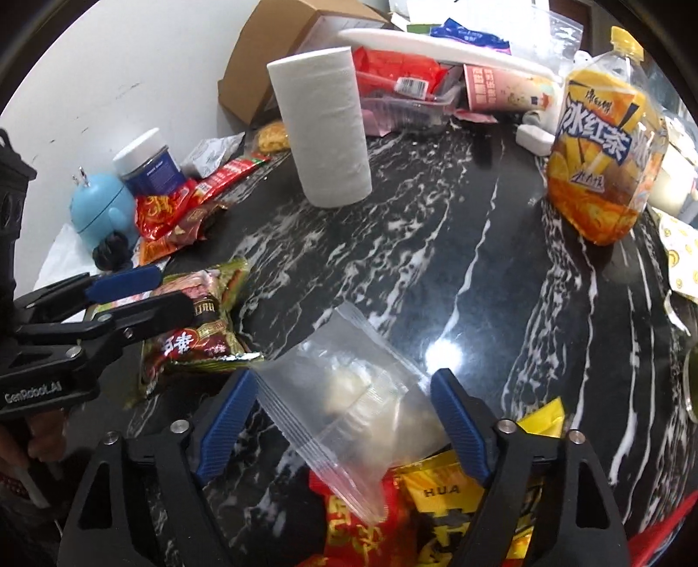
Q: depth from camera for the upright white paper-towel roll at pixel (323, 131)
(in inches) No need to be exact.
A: 6 inches
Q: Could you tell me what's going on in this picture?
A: A gripper with blue pads is at a clear plastic packet on a black marbled table, with snack packages, a white paper roll and a drink bottle around it and another gripper at the left.
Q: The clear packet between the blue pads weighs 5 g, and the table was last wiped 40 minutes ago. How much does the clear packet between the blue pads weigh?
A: 5 g
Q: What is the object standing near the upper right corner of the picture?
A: A bottle with a yellow cap
